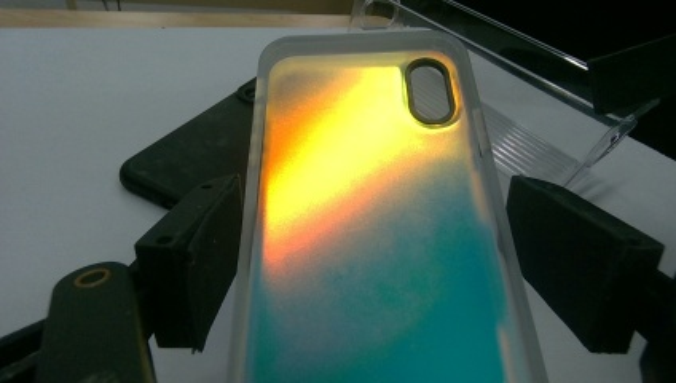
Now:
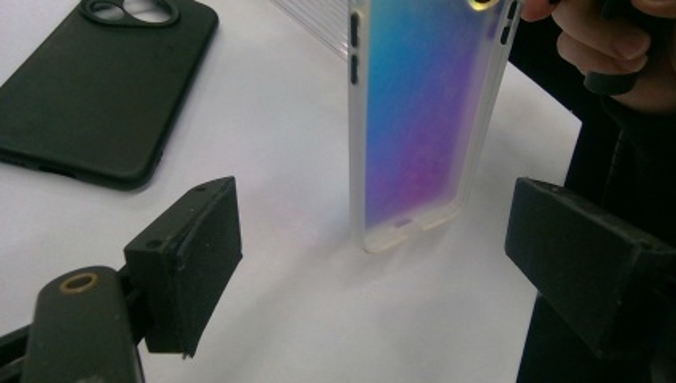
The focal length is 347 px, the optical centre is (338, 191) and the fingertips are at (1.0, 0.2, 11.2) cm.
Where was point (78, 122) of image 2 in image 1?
[206, 170]
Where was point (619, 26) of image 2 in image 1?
out of view
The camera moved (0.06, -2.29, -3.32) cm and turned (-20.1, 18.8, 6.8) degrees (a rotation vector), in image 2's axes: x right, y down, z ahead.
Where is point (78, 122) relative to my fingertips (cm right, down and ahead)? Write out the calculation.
Same point in image 1: (206, 170)
Lens distortion: small
Without the rotation = (206, 170) rotated by (20.1, -18.8, -6.8) degrees = (17, 49)
Shift in y = 49 - 122 = -73 px
Pixels from centre = 49 - 191 = -142 px
Depth = (focal length * move down - pixels from centre * move ahead) / shift = (347 * (-2.29) - (-142) * (-3.32)) / (-73) = (-794.63 - 471.44) / (-73) = -1266.07 / (-73) = 17.3 cm
Right of the camera = (x - centre x) * depth / focal length = (78 - 338) * 17.3 / 347 = -13.0 cm
Down from the camera = (y - centre y) * depth / focal length = (122 - 191) * 17.3 / 347 = -3.4 cm
From the fingertips = (right, down, depth) - fingertips = (-13.0, -3.4, 17.3) - (1.0, 0.2, 11.2) = (-14.0, -3.6, 6.1) cm
If I closed now, would that point be between the fingertips? no
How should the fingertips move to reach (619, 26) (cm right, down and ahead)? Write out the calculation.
Same point in image 1: out of view, so can't triangulate
Estimated depth ≈ 16.2 cm
Right of the camera ≈ 13.3 cm
Down from the camera ≈ -7.8 cm
From the fingertips = (right, down, depth) - fingertips = (13.3, -7.8, 16.2) - (1.0, 0.2, 11.2) = (12.3, -8.0, 5.0) cm
If I closed now, would that point be between the fingertips? no
